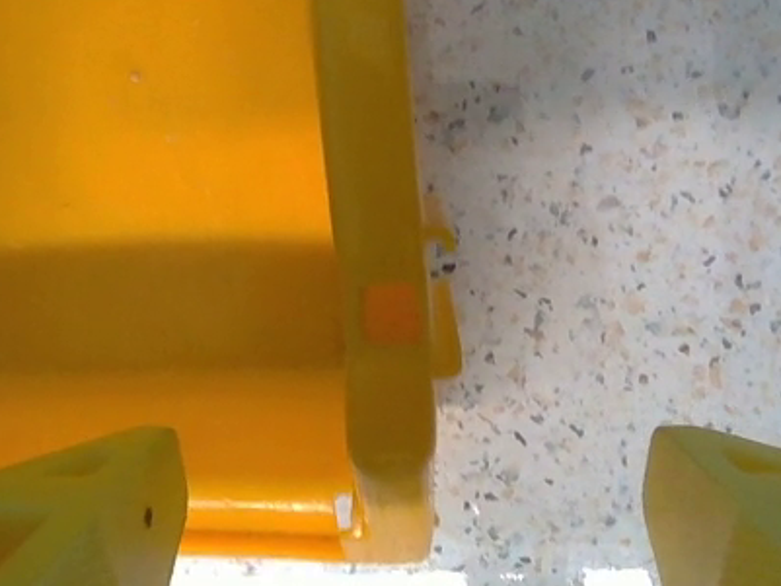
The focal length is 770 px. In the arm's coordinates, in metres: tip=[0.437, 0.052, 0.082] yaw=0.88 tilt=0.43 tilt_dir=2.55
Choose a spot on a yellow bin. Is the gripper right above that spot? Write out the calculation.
Yellow bin: at (98, 193)
Going straight down, the gripper lands at: (413, 464)
Gap right in the image: about -0.070 m
Gap up in the image: about 0.031 m
Image right, in the arm's axes = (cos(yaw), sin(yaw)) = (cos(0.88), sin(0.88)) = (0.637, 0.771)
Image up, in the arm's axes = (-sin(yaw), cos(yaw)) = (-0.771, 0.637)
Move = gap right * image right + gap up * image up = -0.070 * (0.637, 0.771) + 0.031 * (-0.771, 0.637) = (-0.068, -0.034) m
Target = tip + move = (0.437, 0.052) + (-0.068, -0.034) = (0.369, 0.018) m
Distance to move = sqrt((-0.068)^2 + (-0.034)^2) = 0.076 m
Lined up (within 0.02 m)? 0.076 >= 0.02, so no
